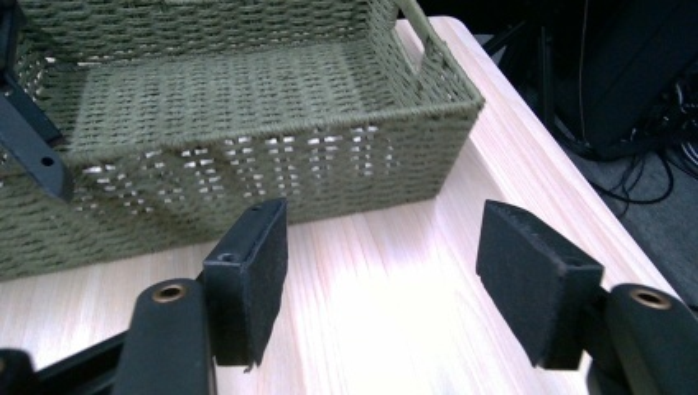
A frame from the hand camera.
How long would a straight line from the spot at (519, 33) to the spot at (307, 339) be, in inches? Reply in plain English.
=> The distance separating the spot at (519, 33) and the spot at (307, 339) is roughly 52.3 in.
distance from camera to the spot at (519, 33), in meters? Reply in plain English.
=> From the viewpoint of this photo, the spot at (519, 33) is 1.225 m away.
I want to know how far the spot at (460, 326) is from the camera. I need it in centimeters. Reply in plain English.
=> Relative to the camera, the spot at (460, 326) sits at a depth of 27.1 cm.
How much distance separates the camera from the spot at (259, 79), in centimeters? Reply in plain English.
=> From the viewpoint of this photo, the spot at (259, 79) is 41.5 cm away.
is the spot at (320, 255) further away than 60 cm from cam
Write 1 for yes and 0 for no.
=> 0
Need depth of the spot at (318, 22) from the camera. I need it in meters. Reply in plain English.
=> The camera sees the spot at (318, 22) at a depth of 0.439 m.
